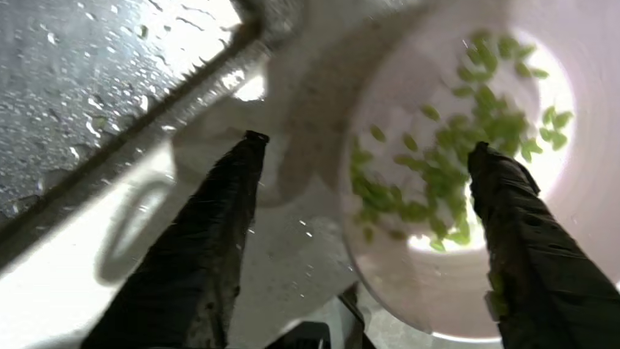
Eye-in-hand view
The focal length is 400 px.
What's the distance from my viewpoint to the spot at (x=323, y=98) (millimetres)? 172 millimetres.
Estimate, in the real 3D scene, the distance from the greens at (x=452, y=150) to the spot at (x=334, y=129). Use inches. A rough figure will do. 2 inches.
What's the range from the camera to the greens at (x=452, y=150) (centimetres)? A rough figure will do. 16 centimetres.
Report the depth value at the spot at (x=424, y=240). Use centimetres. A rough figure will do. 16 centimetres.
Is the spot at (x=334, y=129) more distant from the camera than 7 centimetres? Yep.
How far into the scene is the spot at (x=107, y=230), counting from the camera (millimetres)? 172 millimetres.
